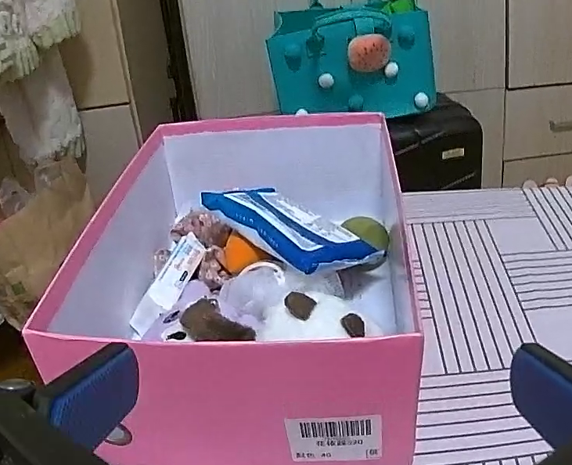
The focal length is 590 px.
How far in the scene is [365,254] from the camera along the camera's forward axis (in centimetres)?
40.9

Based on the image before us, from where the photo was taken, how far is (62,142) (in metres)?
1.249

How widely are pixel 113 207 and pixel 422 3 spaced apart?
0.946 meters

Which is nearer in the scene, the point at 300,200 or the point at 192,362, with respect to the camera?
the point at 192,362

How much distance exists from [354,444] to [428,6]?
3.436 ft

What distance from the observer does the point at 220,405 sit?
0.280 metres

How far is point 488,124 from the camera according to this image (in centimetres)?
127.3

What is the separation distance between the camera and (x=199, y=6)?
3.592ft

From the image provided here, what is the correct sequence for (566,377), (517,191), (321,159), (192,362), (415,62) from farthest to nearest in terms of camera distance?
(415,62), (517,191), (321,159), (192,362), (566,377)

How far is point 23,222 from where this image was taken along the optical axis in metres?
1.069

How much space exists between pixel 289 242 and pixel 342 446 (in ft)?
0.490

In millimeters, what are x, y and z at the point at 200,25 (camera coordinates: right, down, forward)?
(-174, -413, 1113)

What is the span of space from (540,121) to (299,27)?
62.8cm

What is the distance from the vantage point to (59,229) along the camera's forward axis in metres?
1.151

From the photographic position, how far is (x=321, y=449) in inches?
11.62

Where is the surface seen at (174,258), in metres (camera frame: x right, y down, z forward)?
(-0.084, 0.020, 0.431)

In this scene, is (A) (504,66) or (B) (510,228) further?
(A) (504,66)

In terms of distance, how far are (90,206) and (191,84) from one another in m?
0.356

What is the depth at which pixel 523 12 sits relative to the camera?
1.135 m

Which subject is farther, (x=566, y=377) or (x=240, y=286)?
(x=240, y=286)

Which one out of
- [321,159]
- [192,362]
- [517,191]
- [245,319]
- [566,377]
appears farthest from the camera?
[517,191]

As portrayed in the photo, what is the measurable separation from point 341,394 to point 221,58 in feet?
3.265

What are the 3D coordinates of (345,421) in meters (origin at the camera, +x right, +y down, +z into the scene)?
(0.029, 0.094, 0.280)
